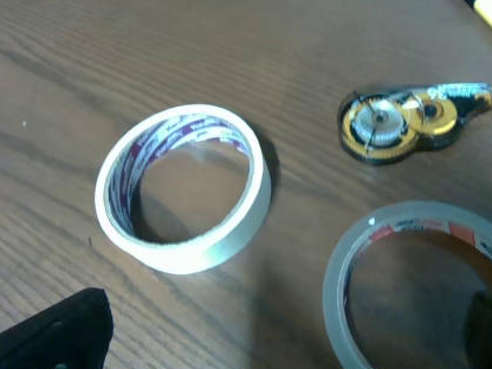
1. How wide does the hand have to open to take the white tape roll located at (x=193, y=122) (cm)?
approximately 8.8 cm
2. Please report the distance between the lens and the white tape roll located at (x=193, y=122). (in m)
approximately 0.227 m
